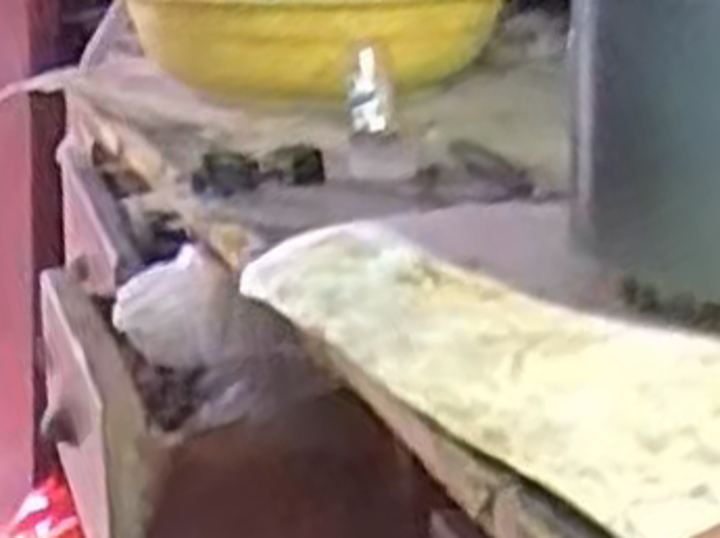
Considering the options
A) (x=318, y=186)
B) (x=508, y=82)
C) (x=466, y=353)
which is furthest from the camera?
(x=508, y=82)

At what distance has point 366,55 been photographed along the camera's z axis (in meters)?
1.198

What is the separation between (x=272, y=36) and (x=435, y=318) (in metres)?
0.534

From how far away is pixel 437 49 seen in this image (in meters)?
1.264

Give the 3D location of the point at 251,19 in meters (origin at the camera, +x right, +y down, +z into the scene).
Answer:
(-0.085, -0.196, 1.213)

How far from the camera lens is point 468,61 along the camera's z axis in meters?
1.297

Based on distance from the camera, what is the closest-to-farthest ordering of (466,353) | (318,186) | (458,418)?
(458,418) → (466,353) → (318,186)

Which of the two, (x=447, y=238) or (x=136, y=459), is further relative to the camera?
(x=447, y=238)

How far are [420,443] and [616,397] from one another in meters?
0.097

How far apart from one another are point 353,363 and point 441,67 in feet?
2.091

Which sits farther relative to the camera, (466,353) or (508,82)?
(508,82)

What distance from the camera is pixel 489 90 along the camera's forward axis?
131.3 centimetres

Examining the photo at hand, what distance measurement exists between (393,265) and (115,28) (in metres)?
0.791

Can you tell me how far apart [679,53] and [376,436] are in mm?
253

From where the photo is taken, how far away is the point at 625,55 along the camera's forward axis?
0.712 metres

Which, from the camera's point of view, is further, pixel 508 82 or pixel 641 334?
pixel 508 82

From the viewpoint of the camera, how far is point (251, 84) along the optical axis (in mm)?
1228

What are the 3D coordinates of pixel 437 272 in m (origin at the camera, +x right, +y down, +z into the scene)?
(0.039, 0.002, 0.793)

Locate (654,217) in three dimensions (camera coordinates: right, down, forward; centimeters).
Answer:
(14.1, -2.5, 74.4)

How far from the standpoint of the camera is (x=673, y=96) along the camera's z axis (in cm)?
71.5

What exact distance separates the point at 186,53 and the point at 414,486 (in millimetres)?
517

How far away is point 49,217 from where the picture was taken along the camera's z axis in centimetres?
167.9

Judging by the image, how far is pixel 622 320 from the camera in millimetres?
745
